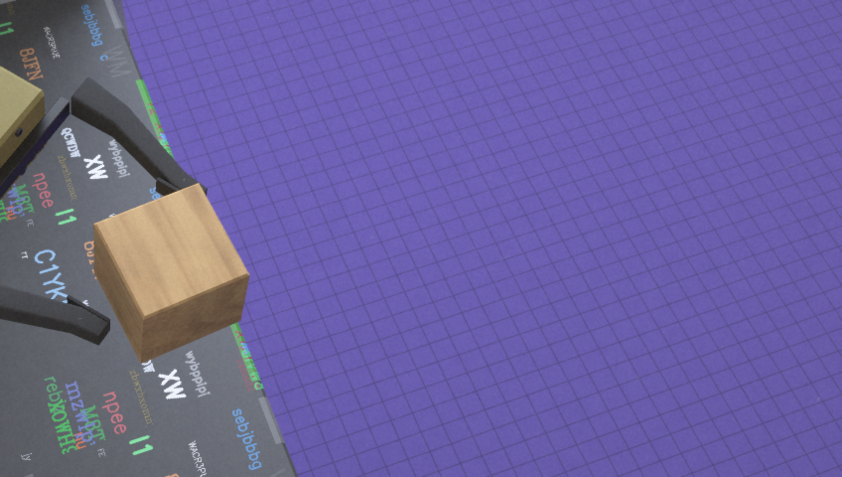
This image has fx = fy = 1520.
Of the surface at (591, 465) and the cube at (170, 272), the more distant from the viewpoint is the surface at (591, 465).
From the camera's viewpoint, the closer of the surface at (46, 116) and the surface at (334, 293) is the surface at (46, 116).
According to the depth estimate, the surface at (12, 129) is 75.8 centimetres from the camera.
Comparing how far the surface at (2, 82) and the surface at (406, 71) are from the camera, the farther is the surface at (406, 71).
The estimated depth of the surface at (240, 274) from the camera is 74.1 centimetres.
